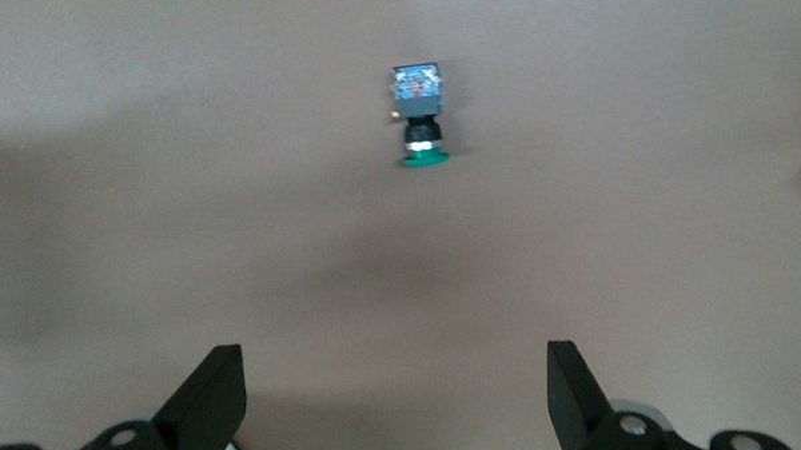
How far ahead of your fingertips is the button at (417, 118), counting only the way the gripper faces? No need to be exact.
=> approx. 239mm
what's the in-plane offset to the button at (417, 118) from the tool tip's line
No need to be exact.
=> right by 3mm, up by 67mm
